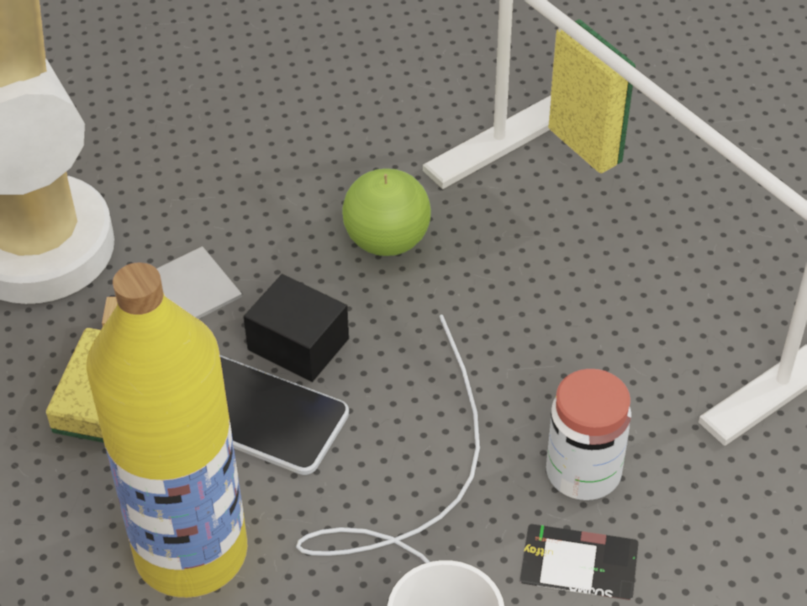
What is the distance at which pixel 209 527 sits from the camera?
1.17 meters

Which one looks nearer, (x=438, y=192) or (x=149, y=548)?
(x=149, y=548)

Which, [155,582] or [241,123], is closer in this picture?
[155,582]

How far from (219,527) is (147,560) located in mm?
66

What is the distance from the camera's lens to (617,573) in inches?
48.57

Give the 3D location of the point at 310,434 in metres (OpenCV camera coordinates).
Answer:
(-0.075, 0.107, 1.313)

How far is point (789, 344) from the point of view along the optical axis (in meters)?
1.30

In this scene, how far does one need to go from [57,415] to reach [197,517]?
0.21 metres

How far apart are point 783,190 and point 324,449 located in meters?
0.41

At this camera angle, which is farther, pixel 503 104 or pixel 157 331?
pixel 503 104

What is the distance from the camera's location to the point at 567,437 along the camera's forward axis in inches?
48.06

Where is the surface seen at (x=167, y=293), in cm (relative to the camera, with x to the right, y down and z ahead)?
(-20.7, -0.8, 141.9)

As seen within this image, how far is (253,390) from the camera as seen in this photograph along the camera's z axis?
4.404 feet

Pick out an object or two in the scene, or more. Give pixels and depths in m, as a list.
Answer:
- bottle (168, 438): 1.073 m
- box (297, 327): 1.337 m

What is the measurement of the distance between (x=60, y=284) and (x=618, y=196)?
51.1 centimetres

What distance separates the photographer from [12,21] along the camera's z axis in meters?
1.23

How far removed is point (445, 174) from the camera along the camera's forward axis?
4.925 feet

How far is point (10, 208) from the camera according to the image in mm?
1363
